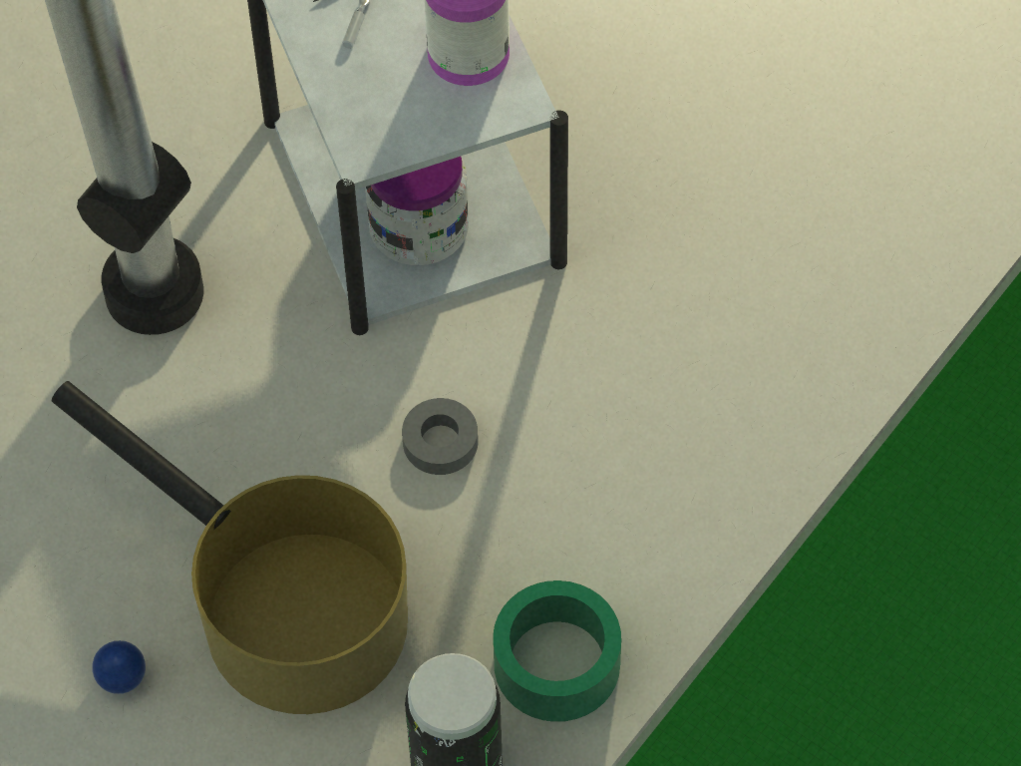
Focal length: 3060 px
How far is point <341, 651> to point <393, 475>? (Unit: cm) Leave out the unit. 17
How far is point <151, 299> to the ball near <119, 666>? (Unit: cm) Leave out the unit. 35
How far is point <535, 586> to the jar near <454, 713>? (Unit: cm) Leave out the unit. 19
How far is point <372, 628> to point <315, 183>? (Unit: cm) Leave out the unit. 44
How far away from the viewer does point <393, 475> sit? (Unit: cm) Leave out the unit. 257
